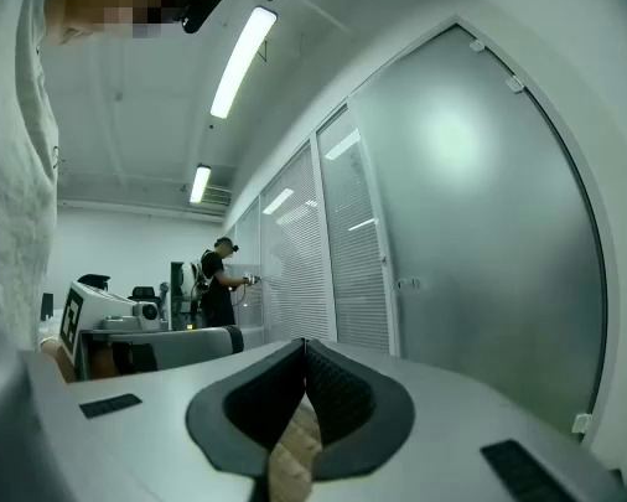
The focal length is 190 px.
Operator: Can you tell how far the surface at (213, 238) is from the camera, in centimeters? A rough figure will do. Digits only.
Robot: 426
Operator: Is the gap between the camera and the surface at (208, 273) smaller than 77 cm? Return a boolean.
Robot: False
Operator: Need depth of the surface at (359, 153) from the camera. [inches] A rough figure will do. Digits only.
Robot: 42
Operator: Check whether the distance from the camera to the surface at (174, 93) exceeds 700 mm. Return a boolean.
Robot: True
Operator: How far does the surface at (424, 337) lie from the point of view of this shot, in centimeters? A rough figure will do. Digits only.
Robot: 74
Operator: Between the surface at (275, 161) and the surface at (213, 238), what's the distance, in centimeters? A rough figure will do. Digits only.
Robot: 313
